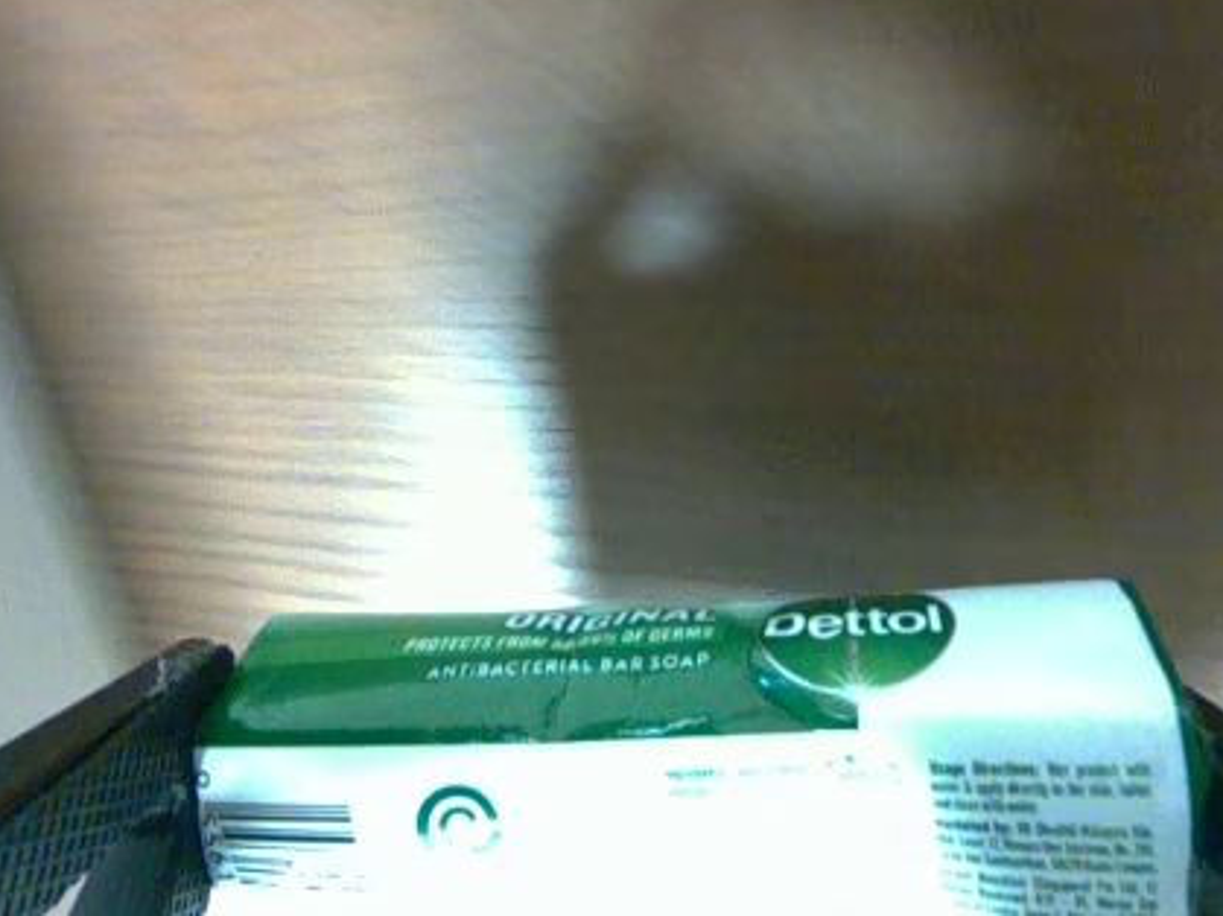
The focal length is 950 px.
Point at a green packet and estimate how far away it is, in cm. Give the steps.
Position in the image: (897, 754)
Endpoints: (196, 764), (1197, 745)
Apparent size = sqrt((1197 - 196)^2 + (764 - 745)^2) = 1001 px
Real size ≈ 7.9 cm
Depth = focal length * real size / apparent size = 950 * 7.9 / 1001 = 7.5 cm
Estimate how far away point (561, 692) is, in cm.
7.7
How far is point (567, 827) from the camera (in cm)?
7.4
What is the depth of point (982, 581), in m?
0.125
